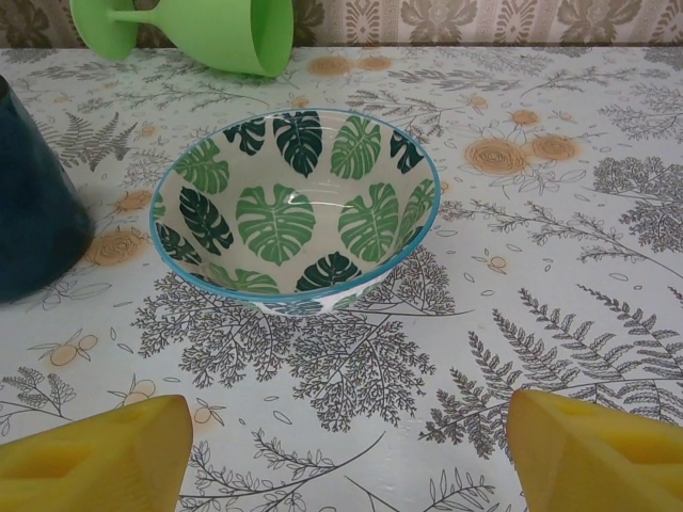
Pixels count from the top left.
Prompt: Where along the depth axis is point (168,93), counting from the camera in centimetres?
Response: 35.1

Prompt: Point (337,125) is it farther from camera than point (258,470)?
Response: yes

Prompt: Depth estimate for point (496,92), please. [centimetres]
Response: 33.1

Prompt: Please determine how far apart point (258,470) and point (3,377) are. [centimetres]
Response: 12.8

